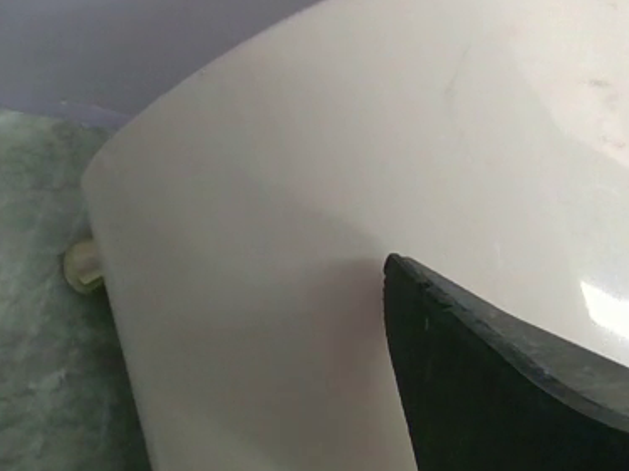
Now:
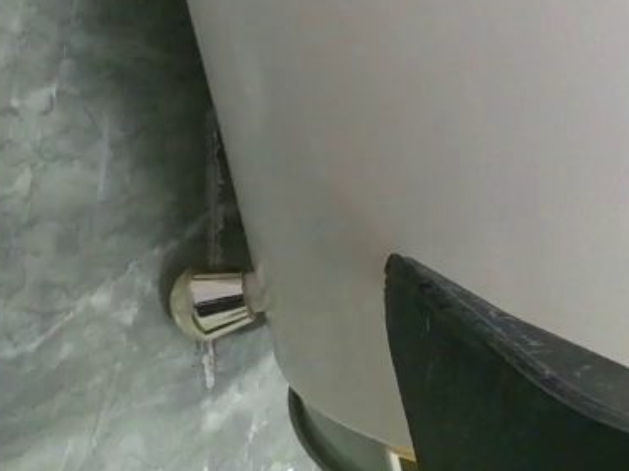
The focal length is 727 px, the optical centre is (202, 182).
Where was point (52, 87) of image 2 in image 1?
[62, 371]
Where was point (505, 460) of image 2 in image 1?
on the gripper
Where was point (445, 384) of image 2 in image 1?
on the gripper
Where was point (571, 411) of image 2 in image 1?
on the gripper
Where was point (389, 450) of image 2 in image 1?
out of view
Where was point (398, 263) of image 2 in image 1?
on the gripper
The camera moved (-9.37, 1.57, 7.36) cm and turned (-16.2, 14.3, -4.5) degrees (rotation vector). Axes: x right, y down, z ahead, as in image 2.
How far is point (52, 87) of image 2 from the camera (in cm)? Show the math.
Match in image 1: (62, 371)
Lens distortion: small
Without the rotation = (62, 371) rotated by (16.2, -14.3, 4.5) degrees = (-140, 148)
Disparity in x = -140 - 52 = -192 px
Pixels from centre = -140 - 202 = -342 px
Depth = (focal length · move right - pixels from centre · move ahead) / disparity = (727 · (-9.37) - (-342) · 7.36) / (-192) = (-6811.99 - (-2517.12)) / (-192) = -4294.87 / (-192) = 22.4 cm
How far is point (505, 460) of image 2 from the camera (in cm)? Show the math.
Match in image 1: it moves with the camera, so can't triangulate
Depth by eye ≈ 9.1 cm
